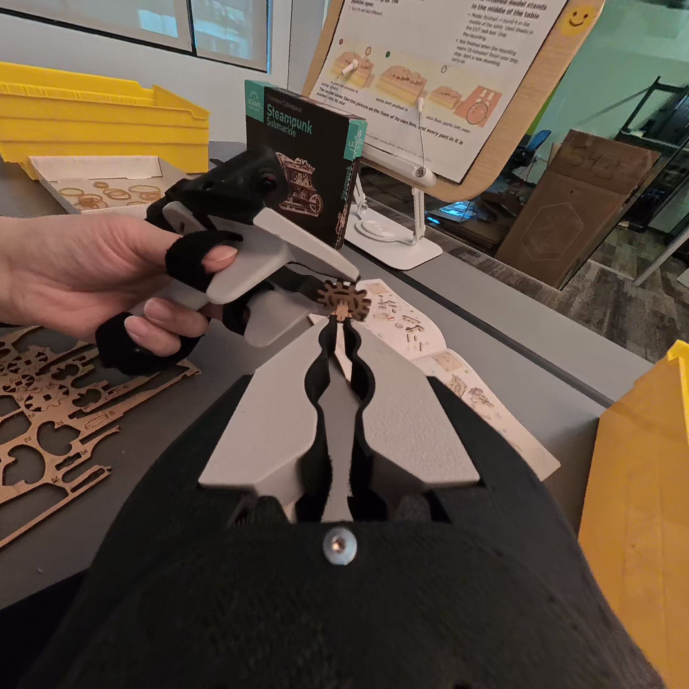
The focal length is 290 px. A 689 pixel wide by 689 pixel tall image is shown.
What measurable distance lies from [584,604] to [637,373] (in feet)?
1.66

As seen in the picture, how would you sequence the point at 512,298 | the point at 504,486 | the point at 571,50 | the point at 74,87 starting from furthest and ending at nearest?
1. the point at 74,87
2. the point at 512,298
3. the point at 571,50
4. the point at 504,486

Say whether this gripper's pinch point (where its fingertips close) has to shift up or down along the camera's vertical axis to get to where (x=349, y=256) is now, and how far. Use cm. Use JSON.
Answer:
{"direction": "up", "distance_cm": 12.7}

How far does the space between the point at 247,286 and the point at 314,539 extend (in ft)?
0.40

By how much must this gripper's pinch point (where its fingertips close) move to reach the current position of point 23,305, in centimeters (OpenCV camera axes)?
(-17.4, -0.8, 0.5)

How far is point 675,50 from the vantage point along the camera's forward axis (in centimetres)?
365.1

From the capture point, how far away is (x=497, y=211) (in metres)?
2.89

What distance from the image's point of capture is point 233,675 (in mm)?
38

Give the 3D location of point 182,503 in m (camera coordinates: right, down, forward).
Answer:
(-0.034, 0.033, 0.060)

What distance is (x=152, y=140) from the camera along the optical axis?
480 mm

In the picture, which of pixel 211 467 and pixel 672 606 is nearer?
pixel 211 467

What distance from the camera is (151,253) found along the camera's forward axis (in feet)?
0.51

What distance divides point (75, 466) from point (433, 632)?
9.15 inches

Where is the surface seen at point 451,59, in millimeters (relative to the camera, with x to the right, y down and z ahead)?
(125, -333, 337)

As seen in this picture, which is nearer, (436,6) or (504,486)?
(504,486)

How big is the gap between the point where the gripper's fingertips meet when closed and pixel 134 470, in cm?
16.8

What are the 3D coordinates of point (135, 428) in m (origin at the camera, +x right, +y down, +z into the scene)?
(-0.149, 0.060, 0.206)

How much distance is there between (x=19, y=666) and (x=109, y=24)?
3.27 metres

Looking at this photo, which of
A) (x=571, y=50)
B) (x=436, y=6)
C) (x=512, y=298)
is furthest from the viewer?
(x=512, y=298)

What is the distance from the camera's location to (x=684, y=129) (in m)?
3.77

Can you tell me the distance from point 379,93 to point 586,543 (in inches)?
20.62

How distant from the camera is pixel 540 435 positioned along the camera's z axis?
28.2 centimetres

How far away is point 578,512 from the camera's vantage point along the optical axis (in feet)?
0.76

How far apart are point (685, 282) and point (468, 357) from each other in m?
4.65

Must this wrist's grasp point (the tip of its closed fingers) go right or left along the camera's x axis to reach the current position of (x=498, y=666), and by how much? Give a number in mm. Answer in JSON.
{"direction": "right", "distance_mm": 22}

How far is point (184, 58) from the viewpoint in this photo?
7.424 ft

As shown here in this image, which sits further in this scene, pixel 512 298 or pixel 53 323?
pixel 512 298
